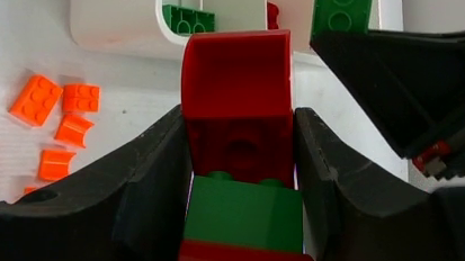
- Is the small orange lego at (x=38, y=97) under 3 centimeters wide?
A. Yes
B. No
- A.
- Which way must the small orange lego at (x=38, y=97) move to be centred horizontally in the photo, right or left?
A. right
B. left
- A.
